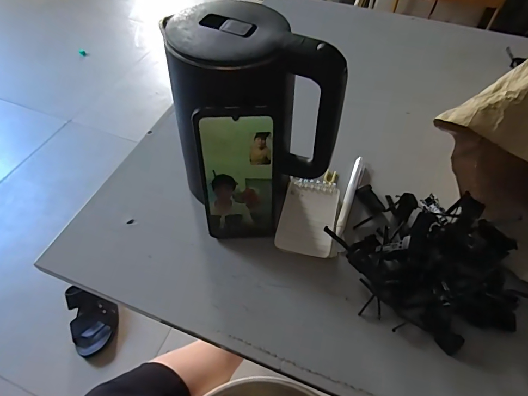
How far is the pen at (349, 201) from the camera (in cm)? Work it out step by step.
Edge pixels: (362, 157), (338, 235)
Real size across the view ~ 10.9 cm
Size in pixels = sqrt((362 - 338)**2 + (235 - 157)**2) = 82 px
Focal length ~ 350 px
Distance from the camera = focal length * real size / size in pixels = 350 * 10.9 / 82 = 46.5 cm
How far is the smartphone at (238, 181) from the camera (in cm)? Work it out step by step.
Edge pixels: (231, 108), (233, 238)
Real size across the view ~ 14.1 cm
Size in pixels = sqrt((233 - 231)**2 + (238 - 108)**2) = 130 px
Distance from the camera = focal length * real size / size in pixels = 350 * 14.1 / 130 = 38.0 cm
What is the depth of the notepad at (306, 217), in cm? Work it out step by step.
Edge pixels: (317, 179), (302, 254)
Real size across the view ~ 9.8 cm
Size in pixels = sqrt((317 - 302)**2 + (254 - 179)**2) = 76 px
Distance from the camera = focal length * real size / size in pixels = 350 * 9.8 / 76 = 45.1 cm
